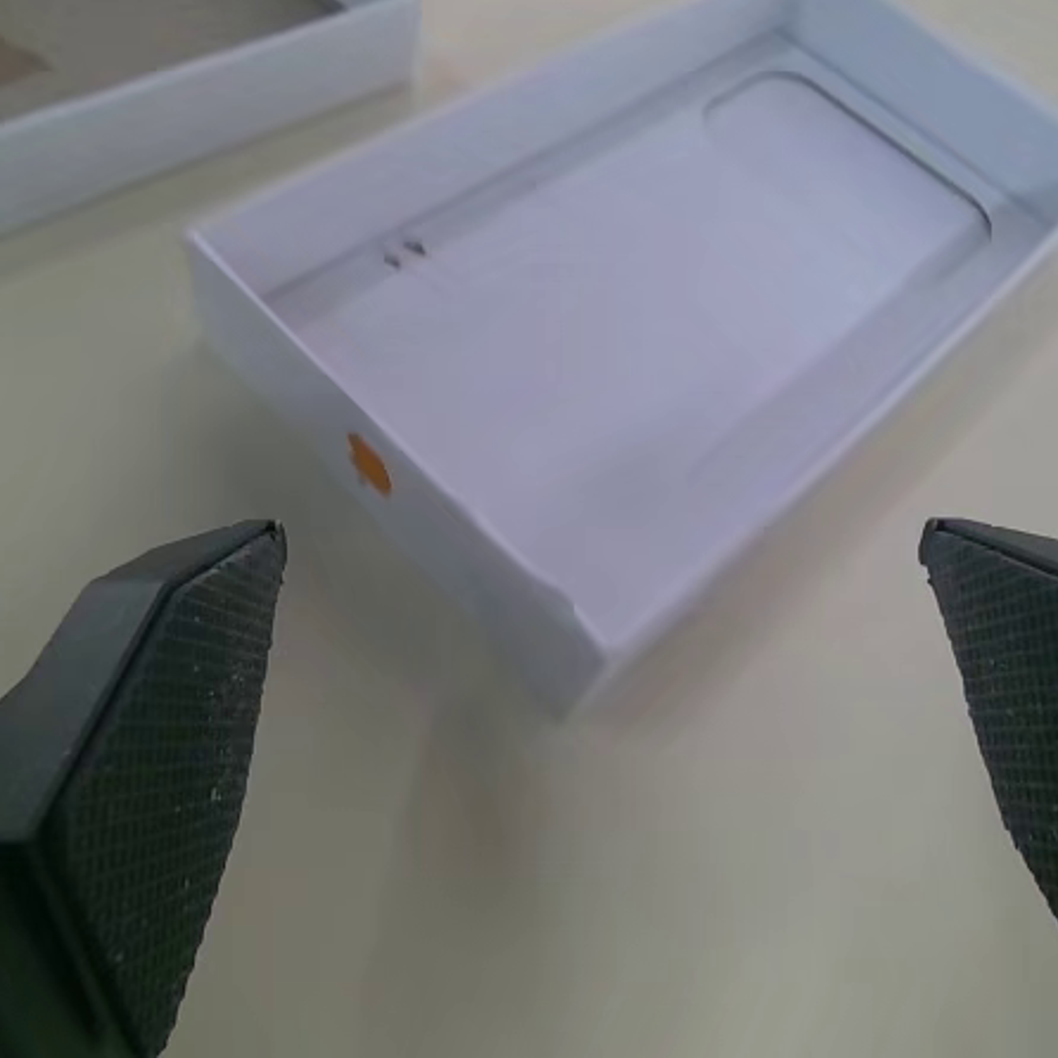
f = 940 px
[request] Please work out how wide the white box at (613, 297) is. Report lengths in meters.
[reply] around 0.108 meters
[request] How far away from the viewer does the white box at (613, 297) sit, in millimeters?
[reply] around 204 millimeters
